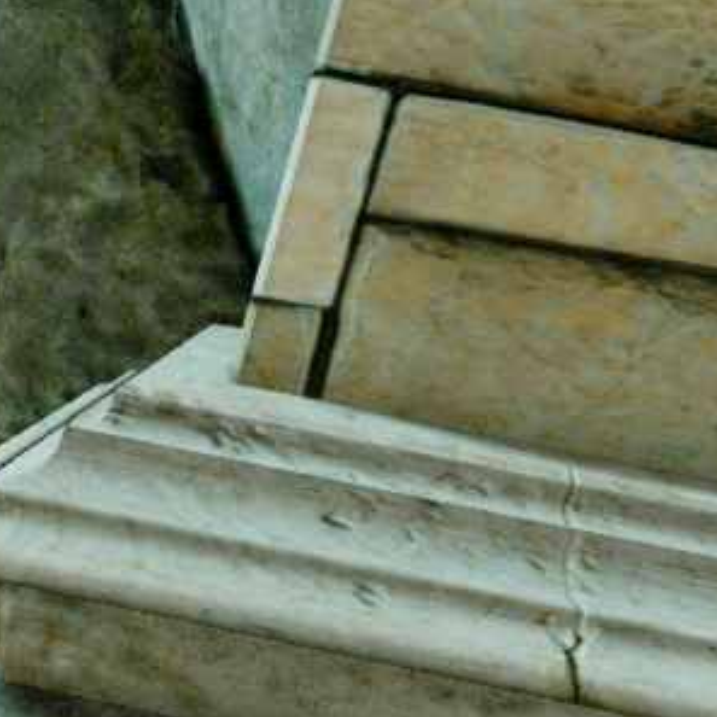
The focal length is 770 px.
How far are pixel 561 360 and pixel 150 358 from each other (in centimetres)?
93

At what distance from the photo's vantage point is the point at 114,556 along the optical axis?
896mm

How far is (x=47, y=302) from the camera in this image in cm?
174

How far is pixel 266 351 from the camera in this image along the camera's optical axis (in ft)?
3.88

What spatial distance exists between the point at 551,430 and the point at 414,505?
0.97 feet

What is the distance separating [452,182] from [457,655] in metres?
0.67

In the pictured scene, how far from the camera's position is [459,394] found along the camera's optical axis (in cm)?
120

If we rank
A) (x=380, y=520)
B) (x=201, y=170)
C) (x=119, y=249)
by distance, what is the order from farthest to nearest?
1. (x=201, y=170)
2. (x=119, y=249)
3. (x=380, y=520)

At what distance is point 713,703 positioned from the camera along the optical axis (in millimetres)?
908

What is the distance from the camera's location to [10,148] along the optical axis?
1786mm

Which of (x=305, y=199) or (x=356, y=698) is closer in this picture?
(x=356, y=698)

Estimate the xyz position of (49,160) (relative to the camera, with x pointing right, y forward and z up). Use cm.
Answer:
(-75, 179, 47)

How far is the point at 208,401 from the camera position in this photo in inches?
41.8

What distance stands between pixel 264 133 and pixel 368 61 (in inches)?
25.7

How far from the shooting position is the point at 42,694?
908 mm

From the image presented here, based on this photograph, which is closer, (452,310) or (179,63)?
(452,310)

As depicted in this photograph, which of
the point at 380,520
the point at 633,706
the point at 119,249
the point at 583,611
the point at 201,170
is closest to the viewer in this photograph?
the point at 633,706

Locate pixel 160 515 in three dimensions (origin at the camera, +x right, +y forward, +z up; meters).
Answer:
(-0.26, 0.96, -0.20)

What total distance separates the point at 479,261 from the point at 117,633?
0.73 m

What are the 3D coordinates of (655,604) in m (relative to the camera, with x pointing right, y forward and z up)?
(0.37, 1.02, -0.31)

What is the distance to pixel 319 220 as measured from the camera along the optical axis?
3.85 ft

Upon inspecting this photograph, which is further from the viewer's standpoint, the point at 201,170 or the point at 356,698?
the point at 201,170

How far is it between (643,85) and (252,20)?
37.1 inches
